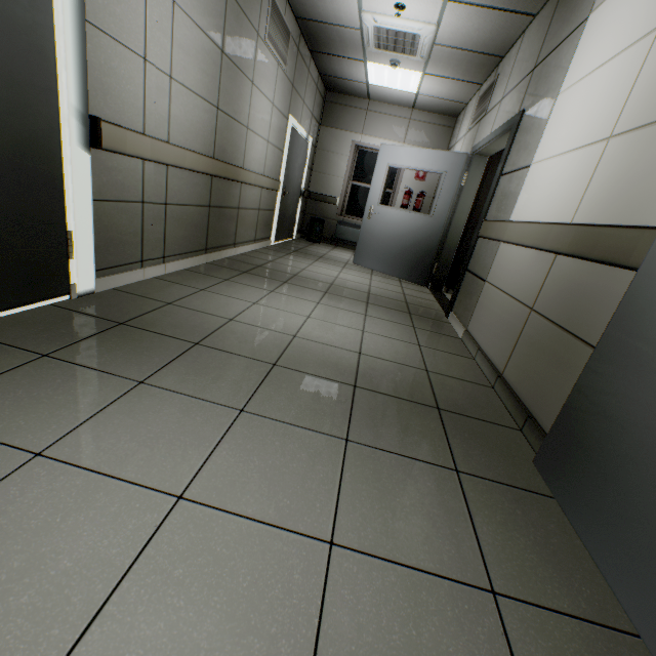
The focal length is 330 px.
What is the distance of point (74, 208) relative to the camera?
81.4 inches

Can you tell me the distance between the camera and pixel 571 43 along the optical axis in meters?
2.56

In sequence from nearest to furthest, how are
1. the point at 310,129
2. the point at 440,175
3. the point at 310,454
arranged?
the point at 310,454 < the point at 310,129 < the point at 440,175

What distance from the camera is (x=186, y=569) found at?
34.0 inches

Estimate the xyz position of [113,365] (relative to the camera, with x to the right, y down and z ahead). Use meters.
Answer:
(-1.07, 0.19, 1.63)

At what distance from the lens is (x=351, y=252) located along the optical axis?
25.9 feet

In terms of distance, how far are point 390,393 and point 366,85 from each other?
278 inches

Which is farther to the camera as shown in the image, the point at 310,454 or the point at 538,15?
the point at 538,15

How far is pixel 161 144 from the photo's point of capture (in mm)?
2643

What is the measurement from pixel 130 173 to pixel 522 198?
3.12 meters

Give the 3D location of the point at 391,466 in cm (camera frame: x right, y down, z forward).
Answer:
(27, 59, 138)

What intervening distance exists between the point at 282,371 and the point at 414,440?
0.82 metres

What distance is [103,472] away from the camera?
1074 millimetres

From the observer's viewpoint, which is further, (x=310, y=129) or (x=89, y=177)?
(x=310, y=129)

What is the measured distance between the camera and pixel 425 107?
23.0 ft

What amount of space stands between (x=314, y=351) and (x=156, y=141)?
81.7 inches

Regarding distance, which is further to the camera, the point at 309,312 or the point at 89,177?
the point at 309,312

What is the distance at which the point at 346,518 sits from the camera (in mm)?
1109

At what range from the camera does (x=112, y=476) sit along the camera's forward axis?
107cm

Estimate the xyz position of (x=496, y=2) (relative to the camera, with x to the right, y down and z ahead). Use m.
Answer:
(1.79, -3.46, 3.49)

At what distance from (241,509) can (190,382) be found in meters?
0.77

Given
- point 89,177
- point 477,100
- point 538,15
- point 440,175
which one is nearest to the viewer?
point 89,177

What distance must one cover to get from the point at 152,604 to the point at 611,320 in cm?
182
